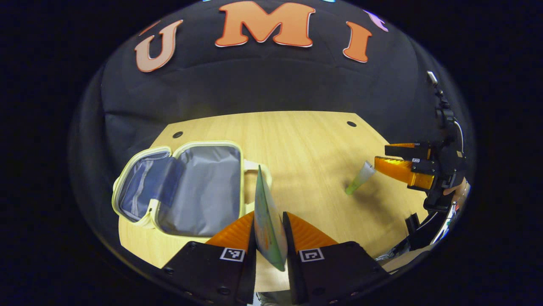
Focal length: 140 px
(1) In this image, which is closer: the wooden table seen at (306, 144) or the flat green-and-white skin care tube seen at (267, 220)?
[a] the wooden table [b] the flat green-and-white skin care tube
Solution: [b] the flat green-and-white skin care tube
